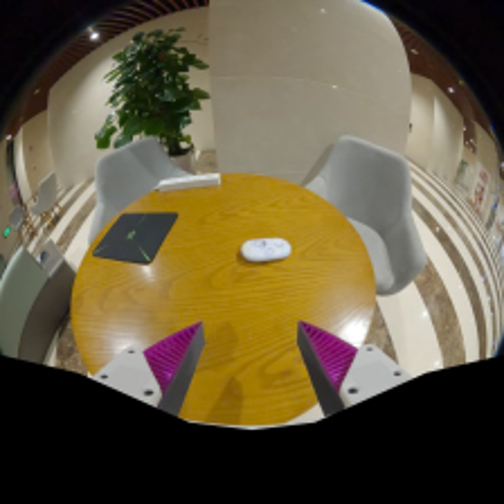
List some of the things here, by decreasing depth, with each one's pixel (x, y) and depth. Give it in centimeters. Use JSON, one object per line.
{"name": "gray chair", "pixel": [131, 172], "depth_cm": 102.3}
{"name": "gray chair", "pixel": [367, 183], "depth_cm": 94.9}
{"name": "black mouse pad", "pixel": [133, 237], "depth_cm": 49.2}

